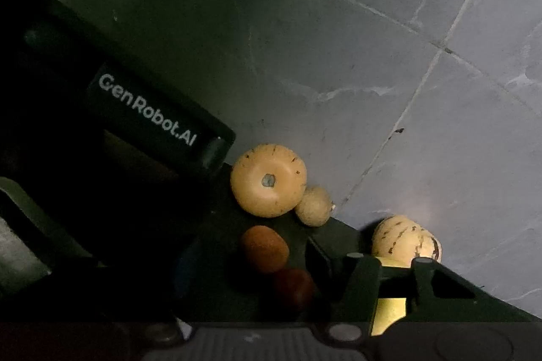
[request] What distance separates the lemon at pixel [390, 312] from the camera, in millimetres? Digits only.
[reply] 123
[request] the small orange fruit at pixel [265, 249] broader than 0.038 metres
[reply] Nope.
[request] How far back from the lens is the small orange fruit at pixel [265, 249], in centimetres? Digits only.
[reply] 16.0
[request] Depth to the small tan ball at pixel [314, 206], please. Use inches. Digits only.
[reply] 7.6
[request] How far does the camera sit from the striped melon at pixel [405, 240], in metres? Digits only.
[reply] 0.166
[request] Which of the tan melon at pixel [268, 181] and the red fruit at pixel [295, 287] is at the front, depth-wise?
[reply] red fruit
